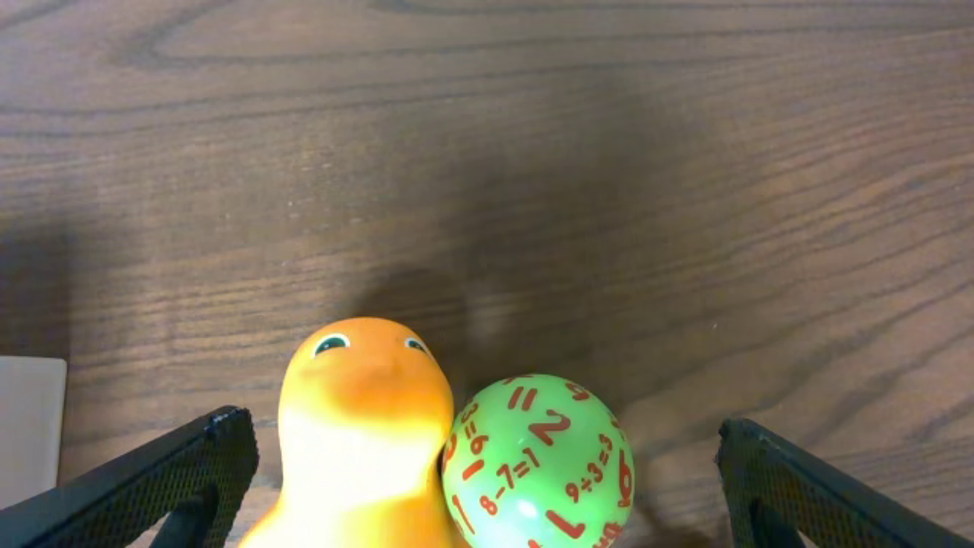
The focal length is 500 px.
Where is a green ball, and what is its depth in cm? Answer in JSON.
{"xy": [539, 480], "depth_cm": 14.4}
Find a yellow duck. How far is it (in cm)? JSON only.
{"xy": [367, 398], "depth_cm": 15.3}
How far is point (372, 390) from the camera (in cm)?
15.4
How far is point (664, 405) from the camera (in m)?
0.212
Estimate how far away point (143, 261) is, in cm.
23.1
